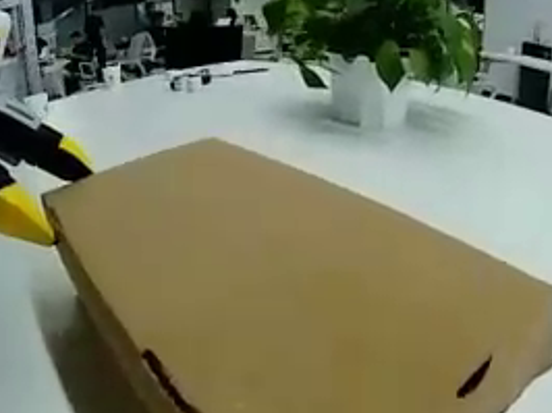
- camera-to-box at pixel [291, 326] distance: 14.5 centimeters
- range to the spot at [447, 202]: 46.2 centimeters
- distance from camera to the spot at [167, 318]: 15.3 centimeters
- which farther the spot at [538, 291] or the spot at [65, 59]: The spot at [65, 59]
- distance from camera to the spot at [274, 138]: 70.2 centimeters
